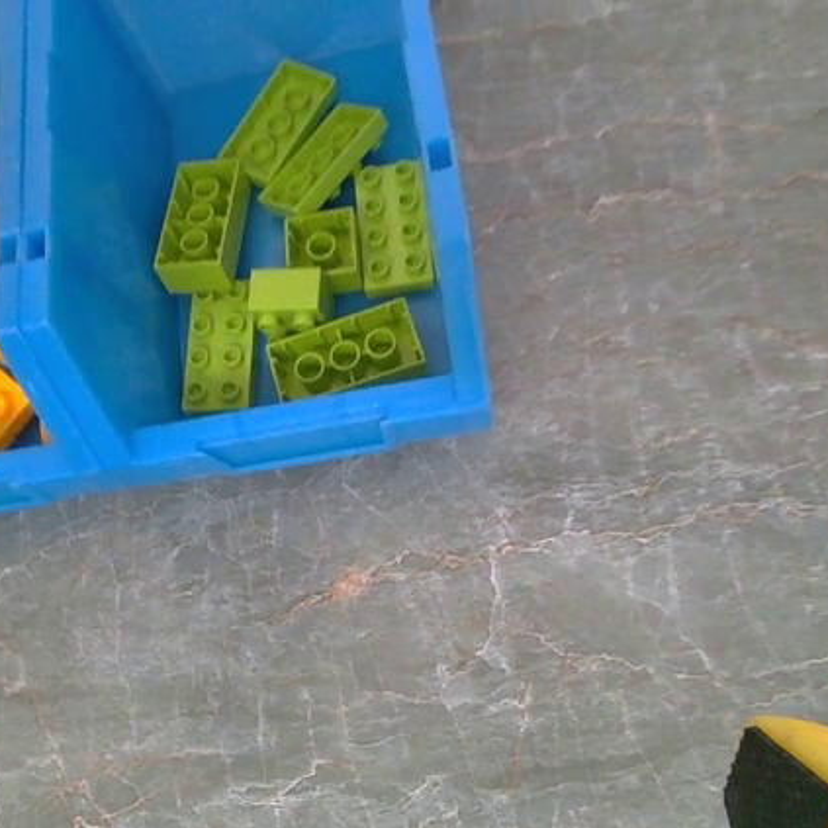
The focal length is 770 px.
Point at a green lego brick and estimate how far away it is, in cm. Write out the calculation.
Position in the image: (372, 347)
Edge pixels: (274, 382), (417, 334)
Size in the image = sqrt((417 - 274)^2 + (382 - 334)^2) = 151 px
Actual size ≈ 6.5 cm
Distance = focal length * actual size / size in the image = 770 * 6.5 / 151 = 33.1 cm
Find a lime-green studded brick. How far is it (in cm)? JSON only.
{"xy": [398, 259], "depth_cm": 34.7}
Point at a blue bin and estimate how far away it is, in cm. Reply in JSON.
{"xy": [106, 92], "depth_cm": 33.1}
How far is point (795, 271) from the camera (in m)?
0.325
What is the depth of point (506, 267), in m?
0.351
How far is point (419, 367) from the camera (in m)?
0.318
